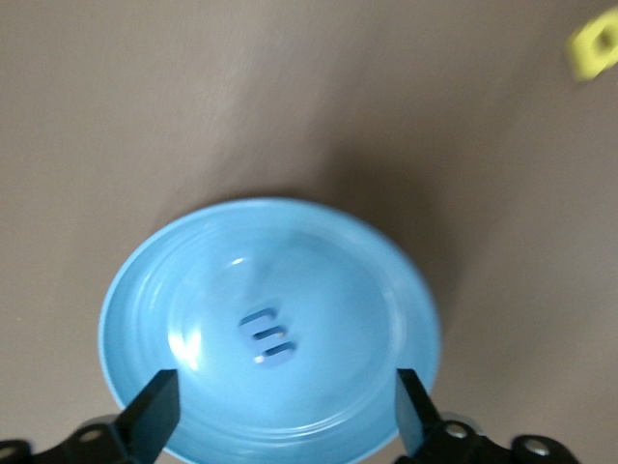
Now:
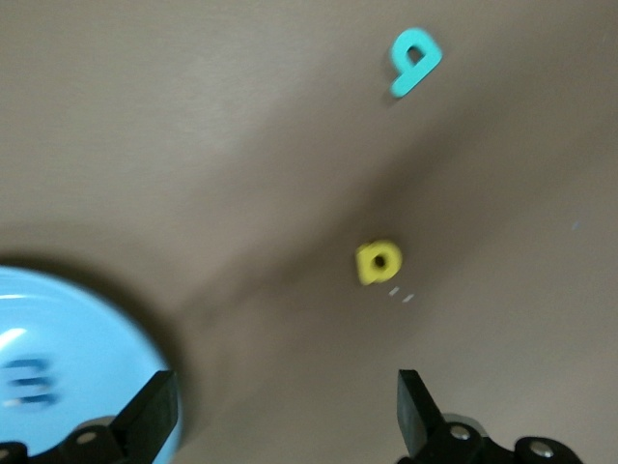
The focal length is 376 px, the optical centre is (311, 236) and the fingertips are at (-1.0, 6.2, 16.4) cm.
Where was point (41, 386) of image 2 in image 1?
[279, 334]
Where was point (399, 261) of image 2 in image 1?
out of view
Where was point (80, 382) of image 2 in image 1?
[313, 319]
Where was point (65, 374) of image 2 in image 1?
[293, 317]
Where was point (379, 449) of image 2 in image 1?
out of view
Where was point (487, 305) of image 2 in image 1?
out of view
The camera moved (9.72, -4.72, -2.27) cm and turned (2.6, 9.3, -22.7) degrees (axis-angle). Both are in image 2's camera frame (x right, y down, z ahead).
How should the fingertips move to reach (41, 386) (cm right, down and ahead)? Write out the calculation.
In image 1: (279, 334)
Lens distortion: small
Corrected for the turn = (279, 334) rotated by (-2.6, -9.3, 22.7) degrees = (176, 323)
Shift in x = 176 − 41 = 135 px
Pixels from centre = 176 − 311 = -135 px
Depth = (focal length × move right − pixels from centre × move ahead) / shift = (376 × 9.72 − (-135) × (-2.27)) / 135 = (3654.72 − 306.45) / 135 = 3348.27 / 135 = 24.8 cm
Right of the camera ≈ -18.1 cm
Down from the camera ≈ 10.0 cm
Offset = (right, down, depth) − fingertips = (-18.1, 10.0, 24.8) − (-1.0, 6.2, 16.4) = (-17.1, 3.8, 8.4) cm
If I closed now, would that point be between the fingertips? no
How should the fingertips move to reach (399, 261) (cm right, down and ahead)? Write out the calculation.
In image 1: out of view, so can't triangulate
Estimated depth ≈ 24.2 cm
Right of the camera = (x − centre x) × depth / focal length = (399 − 311) × 24.2 / 376 = 5.7 cm
Down from the camera = (y − centre y) × depth / focal length = (261 − 236) × 24.2 / 376 = 1.6 cm
Offset = (right, down, depth) − fingertips = (5.7, 1.6, 24.2) − (-1.0, 6.2, 16.4) = (6.7, -4.6, 7.8) cm
If I closed now, would that point be between the fingertips? no
